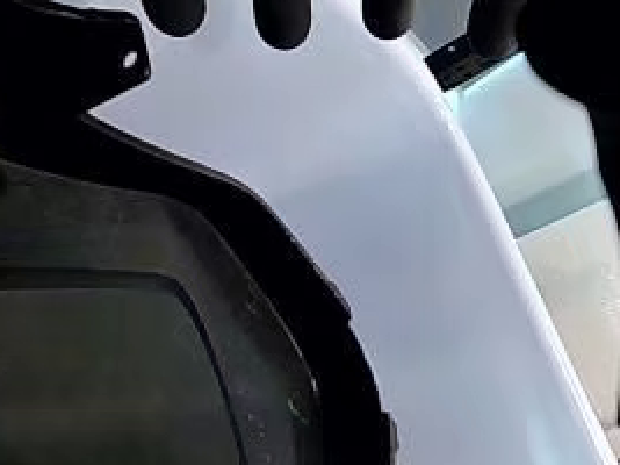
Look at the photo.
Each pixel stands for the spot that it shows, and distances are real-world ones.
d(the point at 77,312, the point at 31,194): 0.042 m
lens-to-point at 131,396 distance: 0.243 m
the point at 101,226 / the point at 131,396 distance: 0.060 m
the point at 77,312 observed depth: 0.243 m
